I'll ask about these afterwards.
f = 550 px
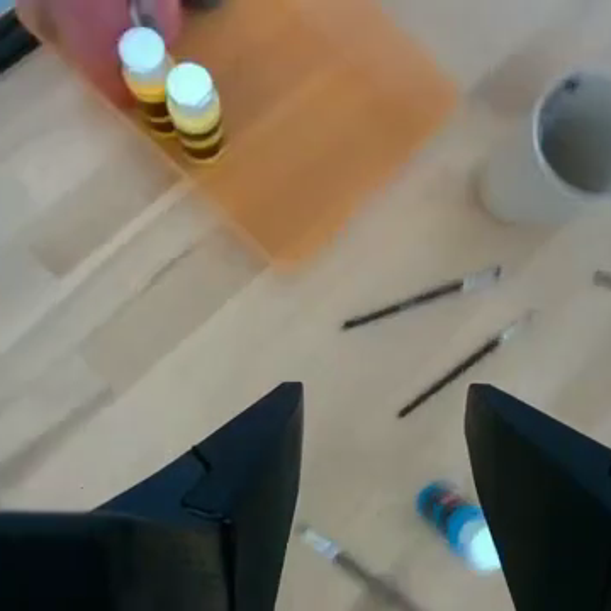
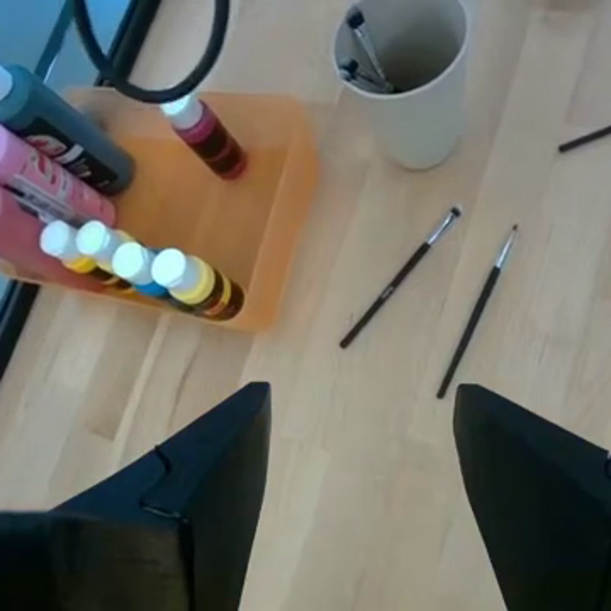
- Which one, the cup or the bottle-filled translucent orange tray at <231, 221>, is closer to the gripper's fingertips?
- the cup
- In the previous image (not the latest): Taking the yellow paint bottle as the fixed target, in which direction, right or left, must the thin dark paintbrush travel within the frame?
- left
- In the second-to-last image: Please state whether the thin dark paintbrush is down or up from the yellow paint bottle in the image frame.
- down
